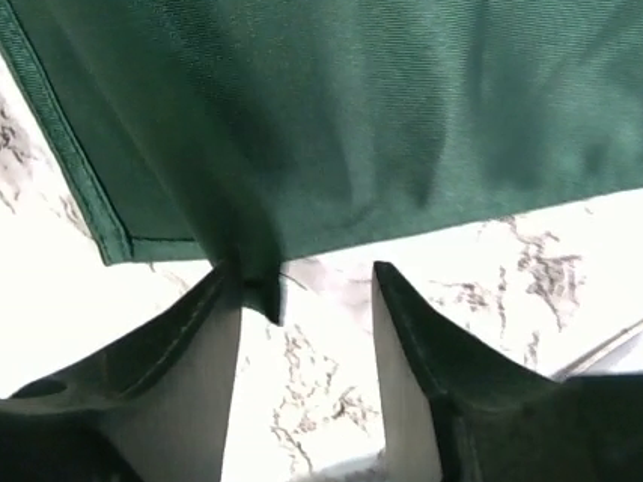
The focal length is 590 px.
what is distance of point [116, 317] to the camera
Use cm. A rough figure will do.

Close to 19 cm.

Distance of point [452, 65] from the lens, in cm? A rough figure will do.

Somewhere near 14 cm.

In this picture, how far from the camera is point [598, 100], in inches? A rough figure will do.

I'd say 6 in.

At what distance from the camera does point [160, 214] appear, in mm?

Point [160, 214] sits about 165 mm away.

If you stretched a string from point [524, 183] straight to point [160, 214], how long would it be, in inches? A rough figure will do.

approx 4 in

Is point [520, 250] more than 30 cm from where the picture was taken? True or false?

False

